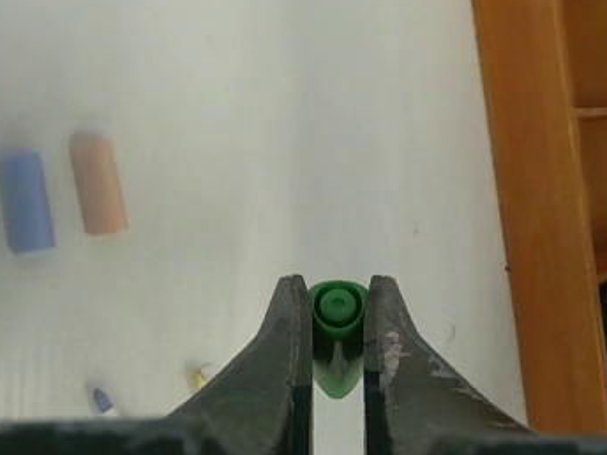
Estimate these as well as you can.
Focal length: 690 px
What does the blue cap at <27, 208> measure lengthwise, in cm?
3.1cm.
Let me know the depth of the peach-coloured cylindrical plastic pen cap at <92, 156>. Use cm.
22.0cm.
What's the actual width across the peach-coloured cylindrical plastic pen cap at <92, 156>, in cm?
1.4cm.
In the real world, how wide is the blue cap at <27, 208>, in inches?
0.5in.
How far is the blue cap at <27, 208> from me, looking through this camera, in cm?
20.5cm.
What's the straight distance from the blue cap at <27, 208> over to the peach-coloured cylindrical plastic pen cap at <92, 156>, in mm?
27mm.
